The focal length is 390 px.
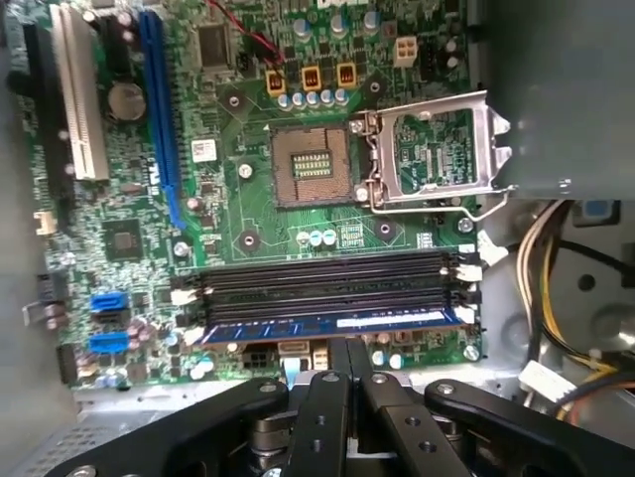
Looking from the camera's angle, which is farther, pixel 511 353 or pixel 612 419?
pixel 511 353

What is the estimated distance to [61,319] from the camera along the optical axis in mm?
221

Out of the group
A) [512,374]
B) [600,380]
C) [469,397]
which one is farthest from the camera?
[512,374]

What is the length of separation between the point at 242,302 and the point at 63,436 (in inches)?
5.05

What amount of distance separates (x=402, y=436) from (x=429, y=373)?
159 millimetres

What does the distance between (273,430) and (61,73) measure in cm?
20.8

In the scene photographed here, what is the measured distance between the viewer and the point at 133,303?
22.4 centimetres

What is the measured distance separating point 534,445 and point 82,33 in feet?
0.84

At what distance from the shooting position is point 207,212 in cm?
21.6

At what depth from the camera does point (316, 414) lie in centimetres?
9.3

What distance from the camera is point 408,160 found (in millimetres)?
208

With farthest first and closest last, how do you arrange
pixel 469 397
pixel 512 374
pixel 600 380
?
pixel 512 374
pixel 600 380
pixel 469 397

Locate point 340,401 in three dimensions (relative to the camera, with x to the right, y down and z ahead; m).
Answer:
(0.006, 0.041, 0.101)

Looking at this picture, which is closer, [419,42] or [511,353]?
[419,42]

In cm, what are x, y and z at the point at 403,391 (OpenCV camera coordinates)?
(2.4, 4.1, 10.9)

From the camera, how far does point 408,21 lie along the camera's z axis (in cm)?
19.9

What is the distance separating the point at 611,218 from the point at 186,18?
256 millimetres

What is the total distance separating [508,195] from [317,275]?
0.10 metres

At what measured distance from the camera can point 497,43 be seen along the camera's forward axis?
190 millimetres

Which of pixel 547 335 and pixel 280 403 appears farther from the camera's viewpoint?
pixel 547 335

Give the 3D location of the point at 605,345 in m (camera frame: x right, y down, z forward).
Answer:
(0.168, 0.060, 0.227)

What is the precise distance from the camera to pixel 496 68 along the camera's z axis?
0.19m

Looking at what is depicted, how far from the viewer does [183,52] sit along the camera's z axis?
0.21 metres
